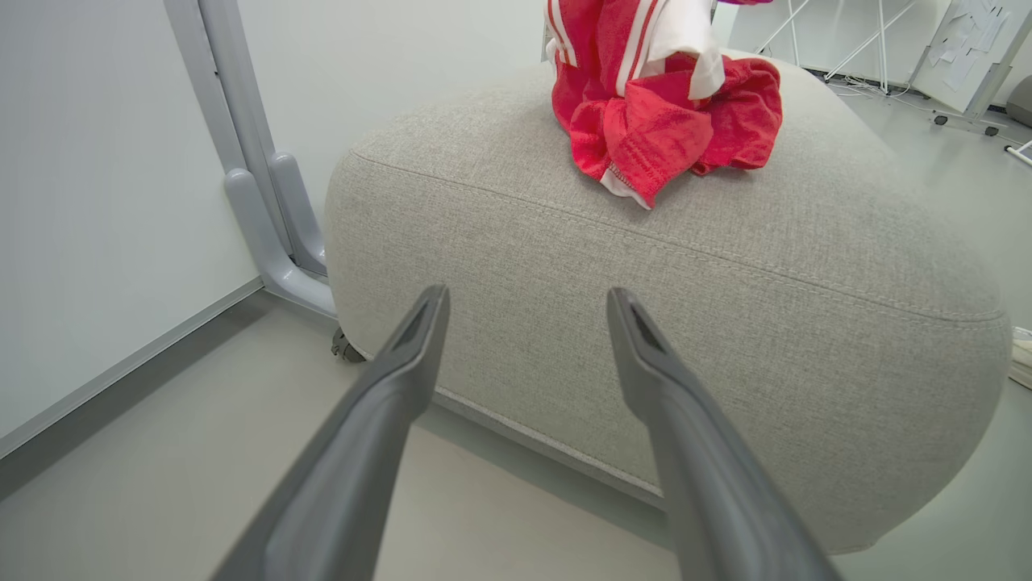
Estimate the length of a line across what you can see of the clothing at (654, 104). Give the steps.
Real span ≈ 16.5 cm
Edges: (553, 104), (780, 104)
Apparent span = 780 − 553 = 227 px
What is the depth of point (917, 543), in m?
0.402
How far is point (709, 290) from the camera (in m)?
0.241
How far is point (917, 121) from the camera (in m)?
2.257
